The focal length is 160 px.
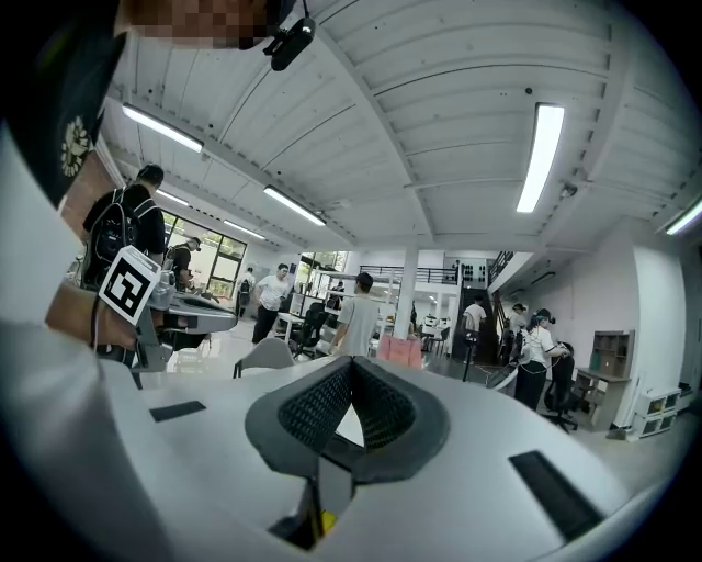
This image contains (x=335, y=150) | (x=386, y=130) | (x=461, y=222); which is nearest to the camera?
(x=386, y=130)

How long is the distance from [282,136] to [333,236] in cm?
285.4

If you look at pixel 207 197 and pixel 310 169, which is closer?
pixel 310 169

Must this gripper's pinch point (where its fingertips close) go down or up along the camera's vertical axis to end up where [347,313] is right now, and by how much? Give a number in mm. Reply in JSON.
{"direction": "down", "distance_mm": 306}

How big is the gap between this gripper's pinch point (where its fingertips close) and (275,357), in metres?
1.543

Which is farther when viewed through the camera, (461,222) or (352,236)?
(352,236)

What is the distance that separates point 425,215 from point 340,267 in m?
3.479

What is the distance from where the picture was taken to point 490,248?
8.176ft

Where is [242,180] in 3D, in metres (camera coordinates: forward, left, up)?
(2.449, 1.995, 1.724)

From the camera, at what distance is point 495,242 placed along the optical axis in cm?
241.9

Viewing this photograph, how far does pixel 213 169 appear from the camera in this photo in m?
2.142

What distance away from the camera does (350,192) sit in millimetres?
2463

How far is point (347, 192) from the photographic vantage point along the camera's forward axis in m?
2.464

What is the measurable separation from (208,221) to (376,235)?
16.045 ft

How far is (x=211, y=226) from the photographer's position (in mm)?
3967

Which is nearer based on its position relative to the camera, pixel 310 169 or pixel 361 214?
pixel 310 169

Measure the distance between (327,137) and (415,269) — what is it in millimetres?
2637

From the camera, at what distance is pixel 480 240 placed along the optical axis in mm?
2573

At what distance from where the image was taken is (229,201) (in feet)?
10.736

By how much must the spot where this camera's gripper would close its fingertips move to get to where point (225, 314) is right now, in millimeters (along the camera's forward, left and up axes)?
(96, 177, -3)

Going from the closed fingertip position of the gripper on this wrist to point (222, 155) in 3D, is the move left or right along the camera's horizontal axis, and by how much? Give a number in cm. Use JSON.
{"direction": "left", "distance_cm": 181.5}

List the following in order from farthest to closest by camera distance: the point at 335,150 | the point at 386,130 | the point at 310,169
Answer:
the point at 310,169 > the point at 335,150 > the point at 386,130

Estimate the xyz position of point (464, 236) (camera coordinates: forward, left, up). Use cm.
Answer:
(275.4, -210.0, 73.7)

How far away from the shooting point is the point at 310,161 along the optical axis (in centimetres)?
193.0

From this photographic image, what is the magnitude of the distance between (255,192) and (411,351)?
407.5 cm

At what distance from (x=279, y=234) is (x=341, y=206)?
242.9 cm

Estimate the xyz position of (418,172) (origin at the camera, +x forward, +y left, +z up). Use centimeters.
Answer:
(176.3, -79.6, 125.2)
